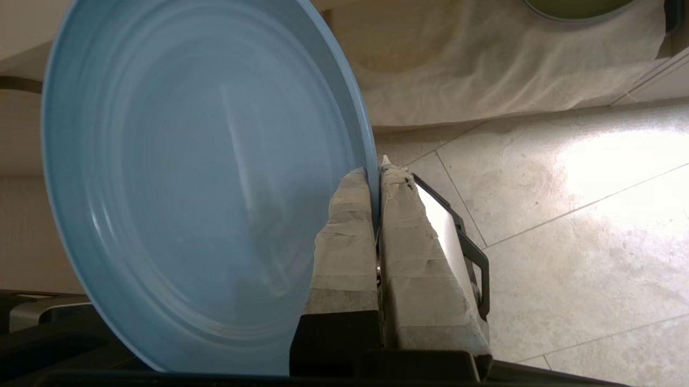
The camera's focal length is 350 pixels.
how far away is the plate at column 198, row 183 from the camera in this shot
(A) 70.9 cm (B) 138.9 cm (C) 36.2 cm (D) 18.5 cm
D
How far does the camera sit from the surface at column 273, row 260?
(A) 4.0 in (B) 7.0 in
B
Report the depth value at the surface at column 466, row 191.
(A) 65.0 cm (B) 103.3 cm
B
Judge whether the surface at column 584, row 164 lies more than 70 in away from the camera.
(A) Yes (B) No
B
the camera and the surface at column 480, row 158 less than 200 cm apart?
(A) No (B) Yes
B
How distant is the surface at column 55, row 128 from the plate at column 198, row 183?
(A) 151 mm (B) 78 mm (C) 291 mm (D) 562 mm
B
